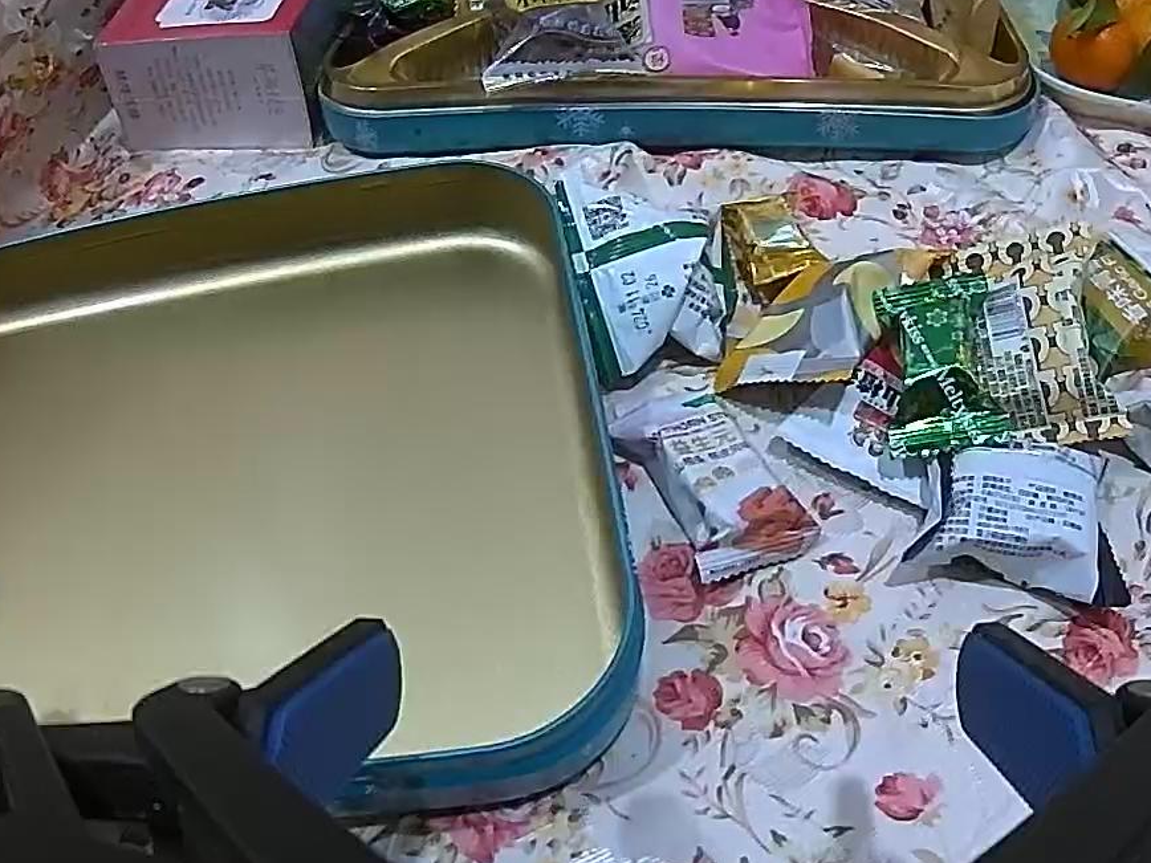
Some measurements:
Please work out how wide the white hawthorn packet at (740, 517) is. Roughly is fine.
About 3 centimeters

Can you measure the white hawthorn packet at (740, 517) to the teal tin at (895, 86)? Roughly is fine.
About 21 centimeters

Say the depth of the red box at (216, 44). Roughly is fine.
About 36 centimeters

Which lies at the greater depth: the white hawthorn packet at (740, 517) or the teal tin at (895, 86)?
The teal tin

